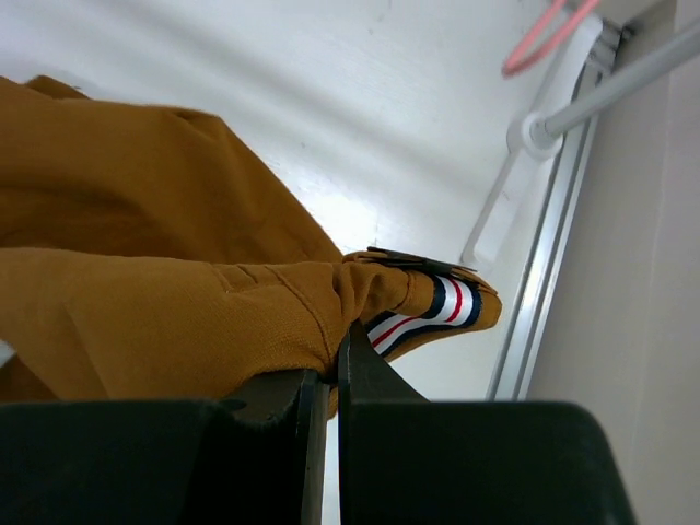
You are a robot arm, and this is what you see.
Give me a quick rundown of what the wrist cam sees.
A black gripper is pinching a brown cloth item that has a navy, white and red striped band showing near the grip. Behind it is a pale, glossy surface with a metal rail along its right side. A light-coloured rod and part of a pink loop are at the upper right.

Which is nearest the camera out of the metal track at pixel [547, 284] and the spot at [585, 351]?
the spot at [585, 351]

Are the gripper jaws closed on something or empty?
They're closed on a bunched-up part of the brown fabric.

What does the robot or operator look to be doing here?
It looks like a brown garment or cloth is being picked up or moved with the gripper.

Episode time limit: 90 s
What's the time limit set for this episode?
The episode time limit is 90 s.

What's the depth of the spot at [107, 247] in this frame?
13.2 inches

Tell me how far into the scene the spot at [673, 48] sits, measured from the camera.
13.3 inches

